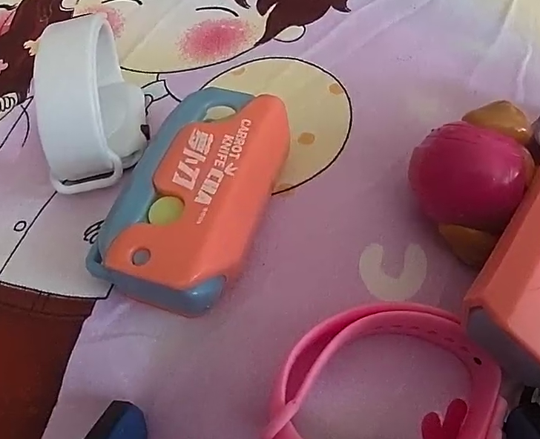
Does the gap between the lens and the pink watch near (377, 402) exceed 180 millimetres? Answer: no
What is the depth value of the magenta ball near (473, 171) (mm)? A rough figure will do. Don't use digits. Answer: one hundred fourteen millimetres
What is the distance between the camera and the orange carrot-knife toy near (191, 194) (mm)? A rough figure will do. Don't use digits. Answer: one hundred twenty millimetres
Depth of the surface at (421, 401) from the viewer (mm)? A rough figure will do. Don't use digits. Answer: one hundred ten millimetres
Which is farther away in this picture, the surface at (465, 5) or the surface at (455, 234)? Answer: the surface at (465, 5)
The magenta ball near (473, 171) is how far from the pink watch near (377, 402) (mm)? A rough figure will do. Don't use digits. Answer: sixty-seven millimetres
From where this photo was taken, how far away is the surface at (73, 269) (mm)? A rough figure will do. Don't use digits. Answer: one hundred twenty-eight millimetres
